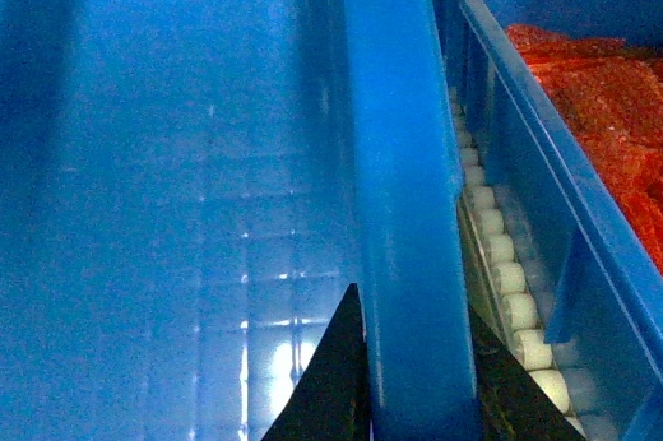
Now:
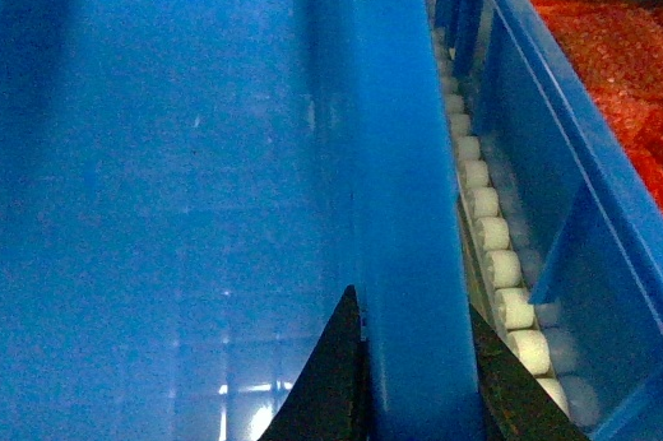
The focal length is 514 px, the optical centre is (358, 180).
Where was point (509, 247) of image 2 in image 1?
[525, 291]
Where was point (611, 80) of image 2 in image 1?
[611, 128]
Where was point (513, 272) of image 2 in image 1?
[530, 314]
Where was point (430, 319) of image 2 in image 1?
moved
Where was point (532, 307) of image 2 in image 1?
[549, 347]
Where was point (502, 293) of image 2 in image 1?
[521, 335]
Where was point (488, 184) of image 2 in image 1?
[504, 231]
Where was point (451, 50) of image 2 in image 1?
[464, 106]
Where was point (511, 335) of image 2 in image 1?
[531, 376]
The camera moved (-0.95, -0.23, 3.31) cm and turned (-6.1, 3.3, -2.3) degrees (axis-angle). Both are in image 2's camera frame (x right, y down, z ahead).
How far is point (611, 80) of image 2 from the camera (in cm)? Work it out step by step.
Same point in image 1: (611, 128)
Lens distortion: small
With the camera's turn undone = (611, 128) rotated by (6.1, -3.3, 2.3) degrees = (582, 84)
Parallax in x = 582 - 611 = -29 px
Pixels from centre = 582 - 358 = 224 px
Depth = (focal length * move right - pixels from centre * move ahead) / parallax = (514 * (-0.95) - 224 * 3.31) / (-29) = (-488.3 - 741.44) / (-29) = -1229.74 / (-29) = 42.4 cm
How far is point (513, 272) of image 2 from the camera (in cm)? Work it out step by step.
Same point in image 1: (530, 314)
Lens distortion: small
With the camera's turn undone = (530, 314) rotated by (6.1, -3.3, 2.3) degrees = (490, 261)
Parallax in x = 490 - 513 = -23 px
Pixels from centre = 490 - 358 = 132 px
Depth = (focal length * move right - pixels from centre * move ahead) / parallax = (514 * (-0.95) - 132 * 3.31) / (-23) = (-488.3 - 436.92) / (-23) = -925.22 / (-23) = 40.2 cm
